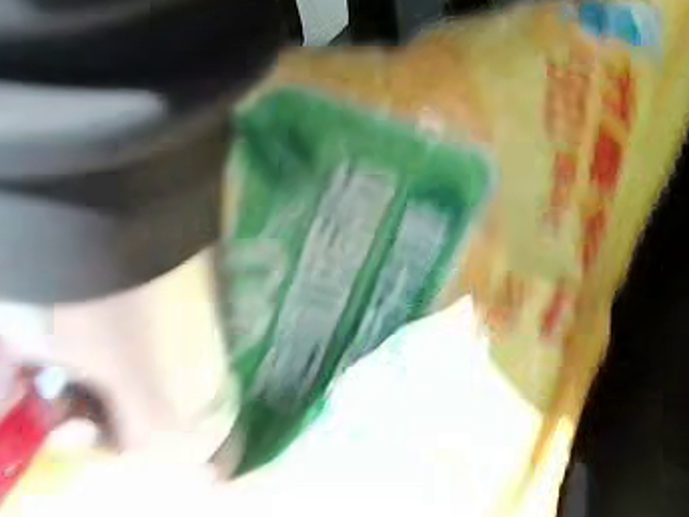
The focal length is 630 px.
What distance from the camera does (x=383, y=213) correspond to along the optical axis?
96mm

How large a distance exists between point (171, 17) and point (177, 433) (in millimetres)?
51

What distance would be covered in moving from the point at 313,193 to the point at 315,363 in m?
0.026

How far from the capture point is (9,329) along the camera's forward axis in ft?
0.217

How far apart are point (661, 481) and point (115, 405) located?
8.1cm

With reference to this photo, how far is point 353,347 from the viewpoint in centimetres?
9.6

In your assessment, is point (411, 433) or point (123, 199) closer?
point (123, 199)

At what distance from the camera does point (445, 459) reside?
89 mm

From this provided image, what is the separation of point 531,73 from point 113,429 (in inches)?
2.98

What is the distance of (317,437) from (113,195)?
0.051 metres

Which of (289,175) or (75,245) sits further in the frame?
(289,175)

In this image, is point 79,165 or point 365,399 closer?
point 79,165

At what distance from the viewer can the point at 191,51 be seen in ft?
0.172

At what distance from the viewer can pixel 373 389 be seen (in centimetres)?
9.5

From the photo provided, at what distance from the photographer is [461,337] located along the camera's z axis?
9.4 centimetres

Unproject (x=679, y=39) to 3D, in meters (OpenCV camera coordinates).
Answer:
(0.052, -0.034, 0.094)

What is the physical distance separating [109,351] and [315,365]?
0.033 m

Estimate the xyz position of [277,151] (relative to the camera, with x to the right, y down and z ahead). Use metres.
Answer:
(-0.011, -0.017, 0.099)

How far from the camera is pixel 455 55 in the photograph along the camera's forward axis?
0.319 ft

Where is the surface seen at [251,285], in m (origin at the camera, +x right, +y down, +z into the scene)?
(-0.014, 0.004, 0.096)

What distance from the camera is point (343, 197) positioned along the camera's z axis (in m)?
0.097
